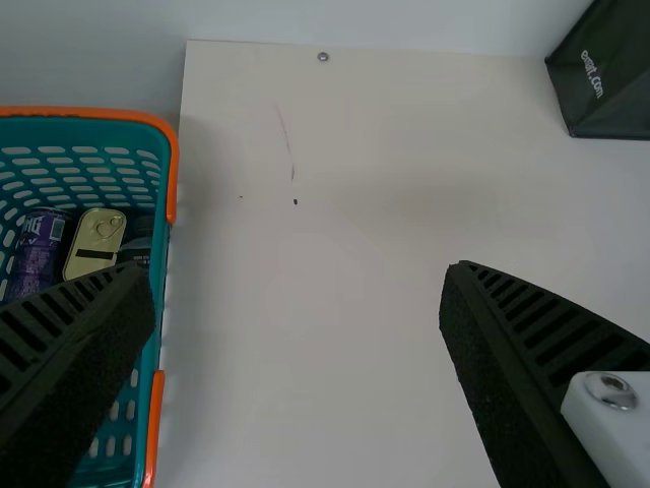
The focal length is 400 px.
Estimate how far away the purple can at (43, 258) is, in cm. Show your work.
True span ~ 5.3 cm
Opposite edges: (14, 252), (60, 262)
Span in the image = sqrt((60 - 14)**2 + (262 - 252)**2) = 47 px
Depth = focal length * true span / span in the image = 400 * 5.3 / 47 = 45.1 cm
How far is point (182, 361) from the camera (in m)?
0.361
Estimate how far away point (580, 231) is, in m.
0.457
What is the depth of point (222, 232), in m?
0.410
